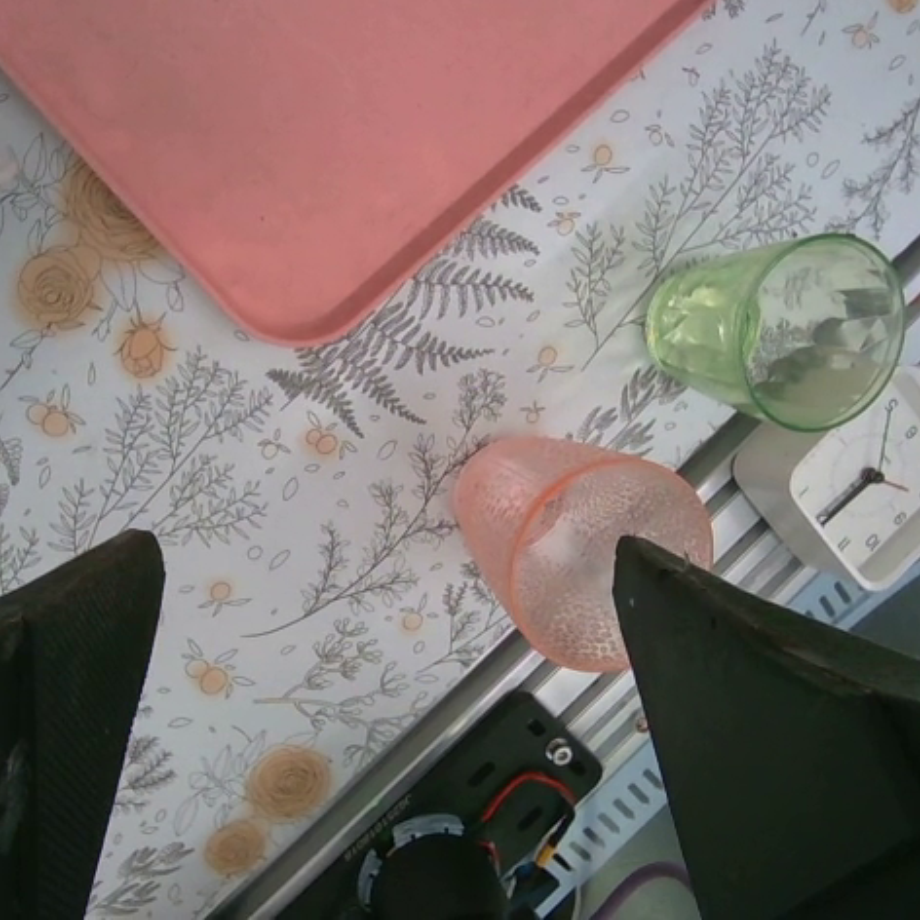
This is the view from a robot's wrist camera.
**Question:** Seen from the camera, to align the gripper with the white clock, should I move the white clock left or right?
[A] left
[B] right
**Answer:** [A] left

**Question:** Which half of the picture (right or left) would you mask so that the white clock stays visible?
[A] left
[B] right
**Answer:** [A] left

